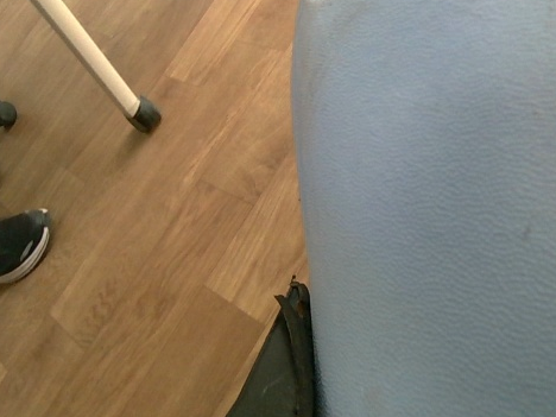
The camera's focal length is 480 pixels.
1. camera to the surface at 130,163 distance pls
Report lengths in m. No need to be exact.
0.80
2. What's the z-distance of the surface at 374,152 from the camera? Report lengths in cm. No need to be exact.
7
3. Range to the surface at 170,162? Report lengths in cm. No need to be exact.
76
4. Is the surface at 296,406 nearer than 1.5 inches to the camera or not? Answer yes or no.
No
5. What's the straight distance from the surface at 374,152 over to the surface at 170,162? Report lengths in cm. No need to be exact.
72
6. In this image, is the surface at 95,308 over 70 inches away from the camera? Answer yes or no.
No
